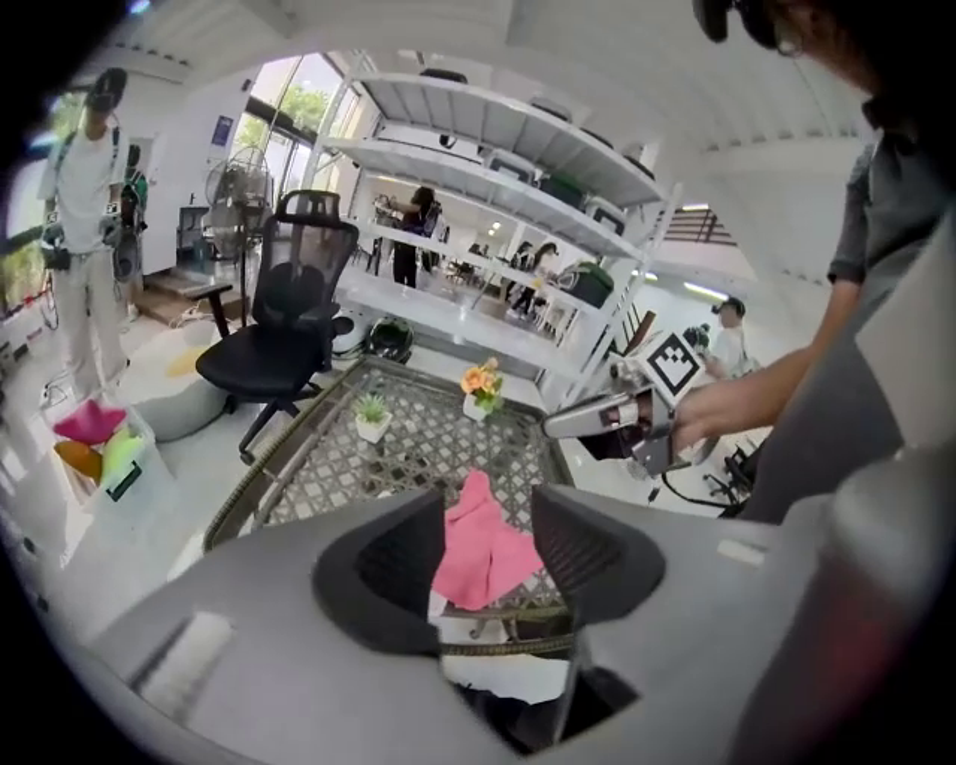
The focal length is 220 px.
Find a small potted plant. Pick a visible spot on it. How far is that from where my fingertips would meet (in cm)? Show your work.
Where the fingertips would meet: pixel (498, 481), depth ≈ 11.0 cm
Small potted plant: pixel (374, 419), depth ≈ 39.0 cm
Ahead = object depth - fingertip depth = 39.0 - 11.0 = 28.0 cm
Right of the fingertips ≈ -21.1 cm
Down from the fingertips ≈ 2.2 cm
Distance = √(ahead² + right² + down²) = √(28.0² + (-21.1)² + 2.2²) = 35.1 cm
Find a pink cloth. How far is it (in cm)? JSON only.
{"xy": [489, 556], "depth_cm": 28.1}
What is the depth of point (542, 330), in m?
4.278
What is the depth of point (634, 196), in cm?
106.7
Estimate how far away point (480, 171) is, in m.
0.836
